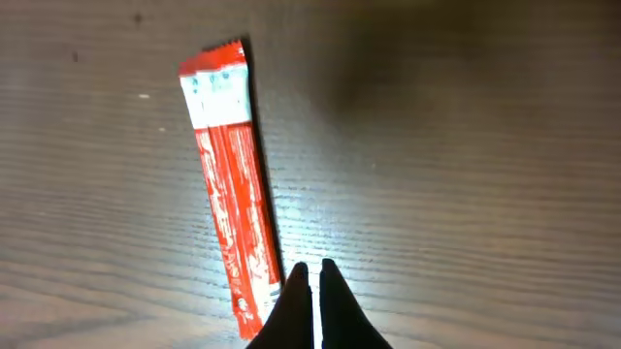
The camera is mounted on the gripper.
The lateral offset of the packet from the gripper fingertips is 1.5 inches left.
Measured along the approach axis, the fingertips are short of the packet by 2.7 inches.
